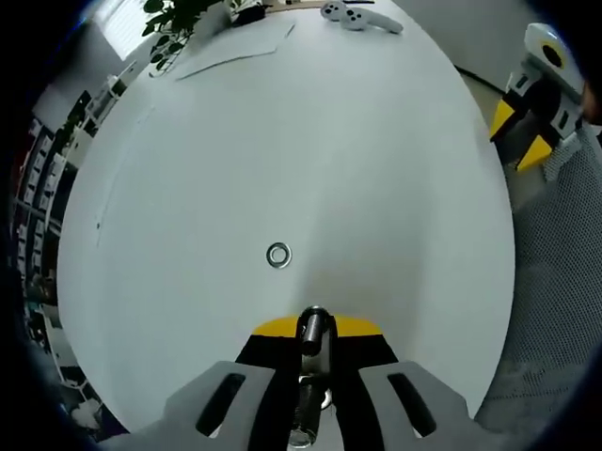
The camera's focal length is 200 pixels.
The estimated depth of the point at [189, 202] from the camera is 174 mm.
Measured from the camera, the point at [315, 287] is 142 mm away.
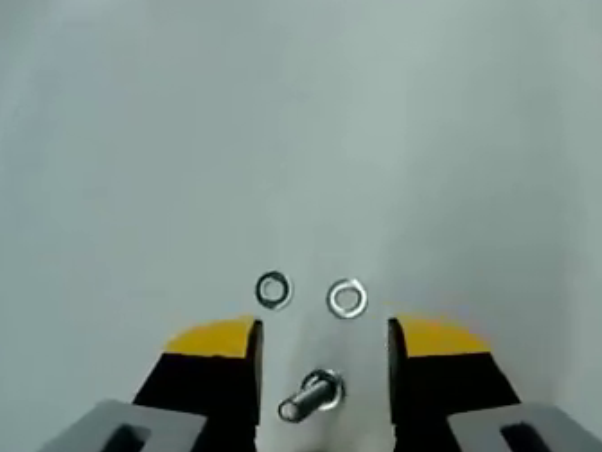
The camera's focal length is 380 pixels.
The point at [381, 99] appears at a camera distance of 209 mm.
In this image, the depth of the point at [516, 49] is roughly 193 mm.
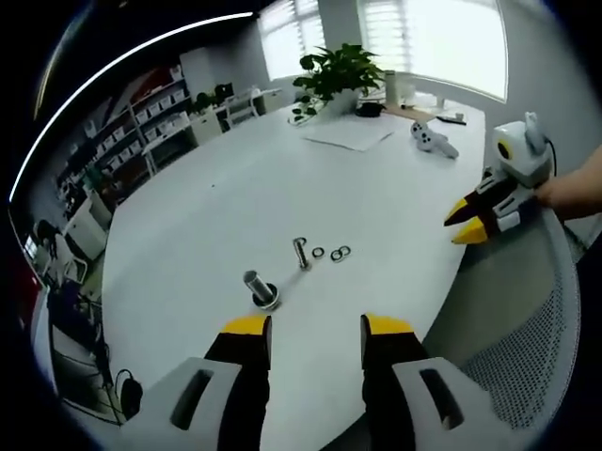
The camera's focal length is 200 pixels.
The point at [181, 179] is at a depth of 623 mm.
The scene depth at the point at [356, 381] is 167 mm.
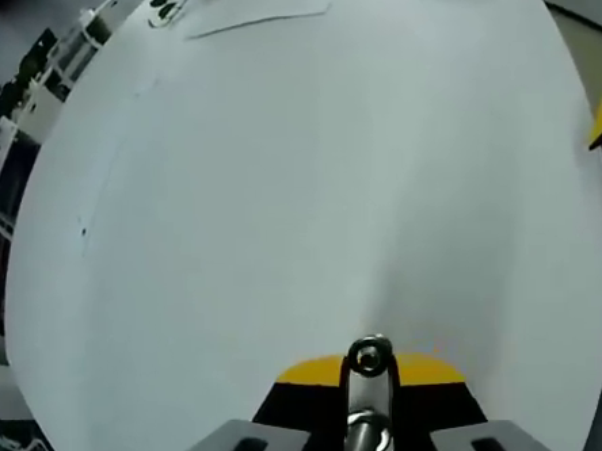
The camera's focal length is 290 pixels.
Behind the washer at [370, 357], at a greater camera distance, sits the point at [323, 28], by 174 mm.
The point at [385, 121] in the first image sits 171 mm from the camera.
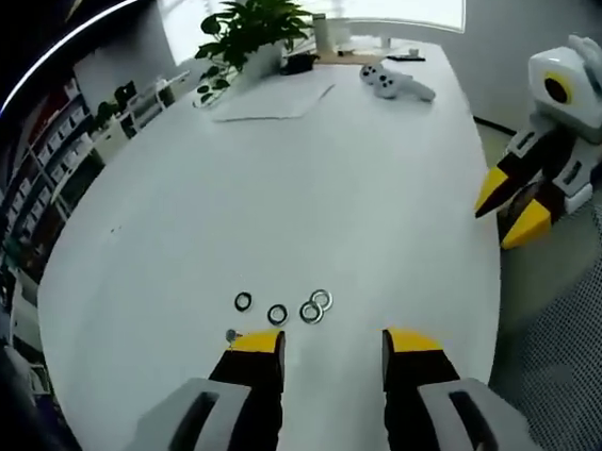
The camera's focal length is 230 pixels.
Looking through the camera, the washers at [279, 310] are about 185 mm away.
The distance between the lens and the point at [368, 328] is 159 mm.
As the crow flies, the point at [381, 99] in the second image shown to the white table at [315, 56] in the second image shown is 58 mm.
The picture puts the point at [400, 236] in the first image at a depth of 143 mm.
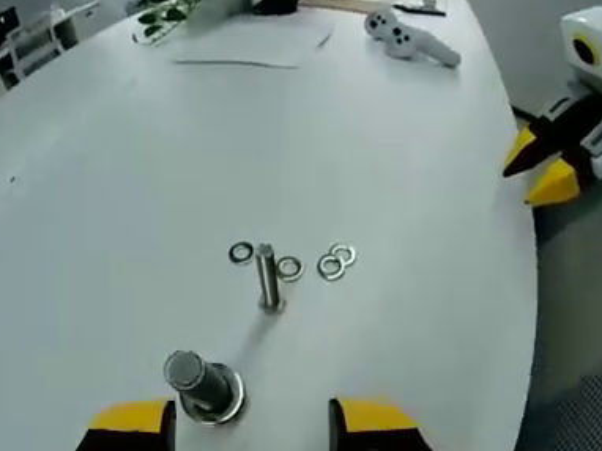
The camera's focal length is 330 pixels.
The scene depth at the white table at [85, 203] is 282 mm.
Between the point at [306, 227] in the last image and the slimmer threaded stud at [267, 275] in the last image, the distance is 86 mm.
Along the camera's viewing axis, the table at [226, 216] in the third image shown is 402 mm out.
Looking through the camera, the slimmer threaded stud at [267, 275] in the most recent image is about 178 mm away.
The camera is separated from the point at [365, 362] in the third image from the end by 115 mm.
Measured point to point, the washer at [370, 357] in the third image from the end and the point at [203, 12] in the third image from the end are 608 mm apart.
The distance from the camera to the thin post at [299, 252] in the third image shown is 253 mm.
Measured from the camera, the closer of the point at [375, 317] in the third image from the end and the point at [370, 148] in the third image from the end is the point at [375, 317] in the third image from the end.
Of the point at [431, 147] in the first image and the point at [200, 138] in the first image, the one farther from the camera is the point at [200, 138] in the first image.
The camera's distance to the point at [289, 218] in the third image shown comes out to 365 mm.
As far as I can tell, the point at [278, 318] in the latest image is 208 mm from the camera.
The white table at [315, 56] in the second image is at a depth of 231 mm.
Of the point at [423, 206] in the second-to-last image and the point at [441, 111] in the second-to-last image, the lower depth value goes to the point at [423, 206] in the second-to-last image.
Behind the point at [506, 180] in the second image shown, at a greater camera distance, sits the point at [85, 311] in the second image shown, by 44 mm.
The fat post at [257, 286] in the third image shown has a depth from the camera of 210 mm.
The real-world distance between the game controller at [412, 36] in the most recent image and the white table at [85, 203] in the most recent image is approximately 533 mm.
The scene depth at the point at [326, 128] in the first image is 175 mm.
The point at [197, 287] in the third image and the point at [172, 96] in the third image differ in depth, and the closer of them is the point at [197, 287] in the third image.
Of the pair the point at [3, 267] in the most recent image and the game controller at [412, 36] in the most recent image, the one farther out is the game controller at [412, 36] in the most recent image.
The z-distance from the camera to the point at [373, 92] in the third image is 969 mm.
